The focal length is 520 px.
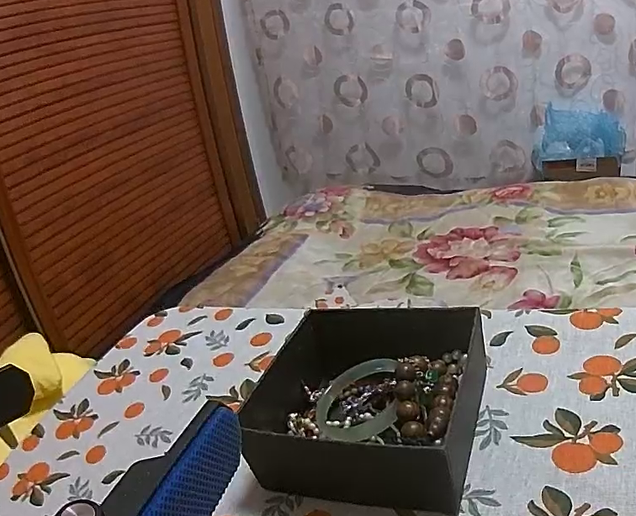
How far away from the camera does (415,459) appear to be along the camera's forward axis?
0.239 meters

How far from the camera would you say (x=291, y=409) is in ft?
1.136

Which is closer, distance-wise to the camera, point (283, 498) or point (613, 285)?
point (283, 498)

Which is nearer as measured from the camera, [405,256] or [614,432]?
[614,432]

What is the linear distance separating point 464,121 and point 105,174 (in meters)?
1.504

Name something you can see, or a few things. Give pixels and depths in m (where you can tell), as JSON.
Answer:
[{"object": "yellow plush toy", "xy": [33, 370]}, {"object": "black open box", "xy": [361, 475], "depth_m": 0.261}, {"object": "green jade bangle", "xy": [327, 399]}]

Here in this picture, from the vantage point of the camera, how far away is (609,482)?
23.3cm

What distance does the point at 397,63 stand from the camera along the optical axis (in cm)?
207.6

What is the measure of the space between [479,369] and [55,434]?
0.381m

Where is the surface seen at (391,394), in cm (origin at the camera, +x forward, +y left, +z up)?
(33.7, -4.7, -9.1)

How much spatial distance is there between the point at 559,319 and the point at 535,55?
1819 mm

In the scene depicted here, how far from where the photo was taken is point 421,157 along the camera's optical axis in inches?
87.17

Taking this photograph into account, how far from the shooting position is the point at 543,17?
175.3cm

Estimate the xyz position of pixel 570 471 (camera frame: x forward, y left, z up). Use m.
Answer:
(0.251, -0.137, -0.124)

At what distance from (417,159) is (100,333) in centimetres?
158.4

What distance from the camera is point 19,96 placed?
0.883 m

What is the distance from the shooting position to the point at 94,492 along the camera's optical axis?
343 mm

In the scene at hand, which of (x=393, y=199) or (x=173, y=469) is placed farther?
(x=393, y=199)
